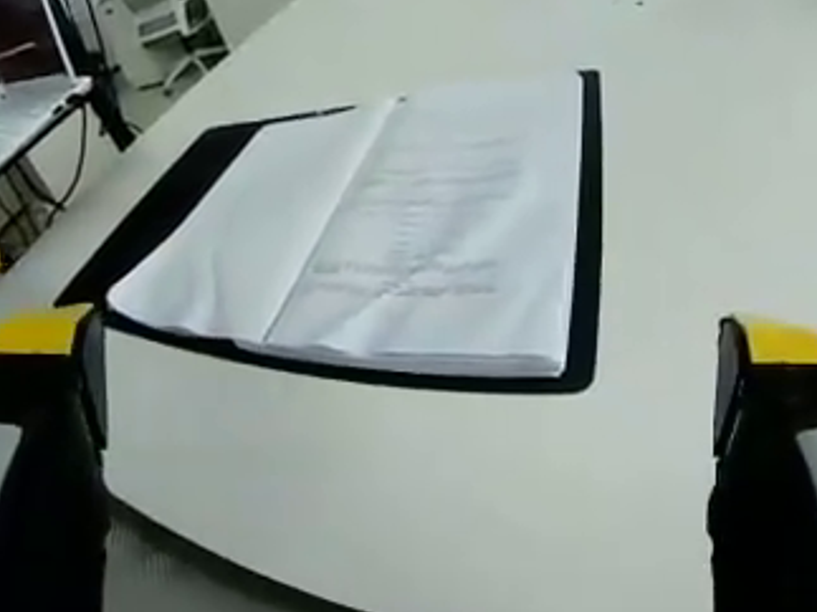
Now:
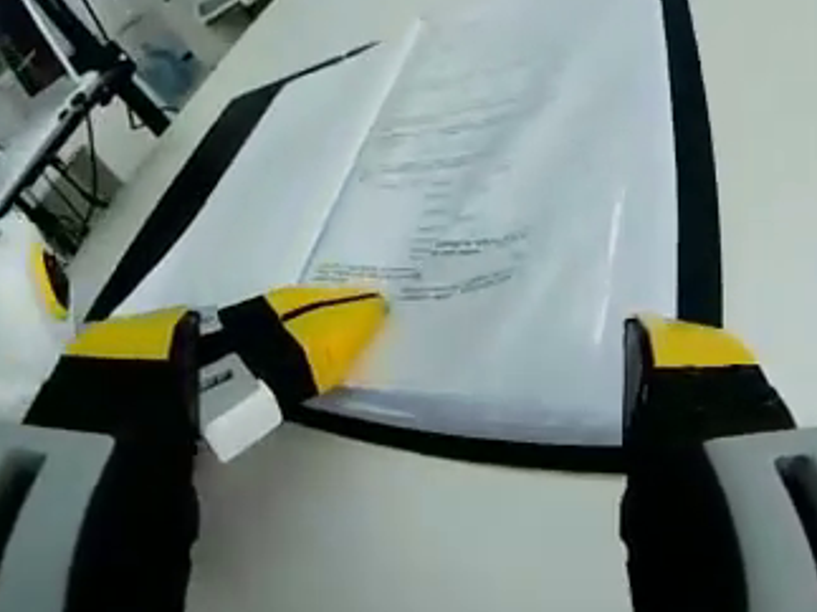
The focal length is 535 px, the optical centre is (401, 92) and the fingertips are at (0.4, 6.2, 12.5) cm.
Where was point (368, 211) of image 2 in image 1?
[351, 229]
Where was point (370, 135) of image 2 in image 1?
[352, 179]
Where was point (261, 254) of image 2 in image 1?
[253, 259]
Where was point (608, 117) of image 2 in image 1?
[535, 190]
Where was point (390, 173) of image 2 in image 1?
[370, 205]
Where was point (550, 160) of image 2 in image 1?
[492, 211]
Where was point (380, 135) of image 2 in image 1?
[361, 181]
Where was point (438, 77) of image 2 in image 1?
[408, 143]
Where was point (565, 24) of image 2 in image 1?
[510, 121]
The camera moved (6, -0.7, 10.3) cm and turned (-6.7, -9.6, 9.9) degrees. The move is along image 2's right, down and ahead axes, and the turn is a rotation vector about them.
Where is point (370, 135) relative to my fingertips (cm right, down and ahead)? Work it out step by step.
Same point in image 1: (352, 179)
Lens distortion: small
With the camera's turn undone = (352, 179) rotated by (6.7, 9.6, -9.9) degrees = (452, 115)
Parallax in x = 452 - 370 = 82 px
Pixels from centre = 452 - 401 = 51 px
Depth = (focal length · move right - pixels from centre · move ahead) / parallax = (535 · 6 - 51 · 10.3) / 82 = (3210 - 525.3) / 82 = 2684.7 / 82 = 32.7 cm
Right of the camera = (x - centre x) · depth / focal length = (370 - 401) · 32.7 / 535 = -1.9 cm
Down from the camera = (y - centre y) · depth / focal length = (135 - 92) · 32.7 / 535 = 2.6 cm
Offset = (right, down, depth) - fingertips = (-1.9, 2.6, 32.7) - (0.4, 6.2, 12.5) = (-2.3, -3.6, 20.2) cm
Between the fingers? no
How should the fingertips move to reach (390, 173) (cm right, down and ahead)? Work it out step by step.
Same point in image 1: (370, 205)
Lens distortion: small
With the camera's turn undone = (370, 205) rotated by (6.7, 9.6, -9.9) degrees = (474, 138)
Parallax in x = 474 - 390 = 84 px
Pixels from centre = 474 - 401 = 73 px
Depth = (focal length · move right - pixels from centre · move ahead) / parallax = (535 · 6 - 73 · 10.3) / 84 = (3210 - 751.9) / 84 = 2458.1 / 84 = 29.3 cm
Right of the camera = (x - centre x) · depth / focal length = (390 - 401) · 29.3 / 535 = -0.6 cm
Down from the camera = (y - centre y) · depth / focal length = (173 - 92) · 29.3 / 535 = 4.4 cm
Offset = (right, down, depth) - fingertips = (-0.6, 4.4, 29.3) - (0.4, 6.2, 12.5) = (-1.0, -1.8, 16.8) cm
Between the fingers? no
